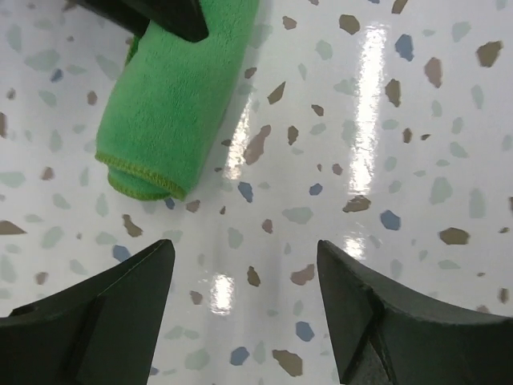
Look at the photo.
### Does the green towel near column 170, row 98 appear on the left or right relative to the tool tip?
A) right
B) left
B

### how far forward must the claw go to be level with the green towel near column 170, row 98
A) 3.5 cm
B) 7.1 cm
C) 28.5 cm
D) 14.2 cm
B

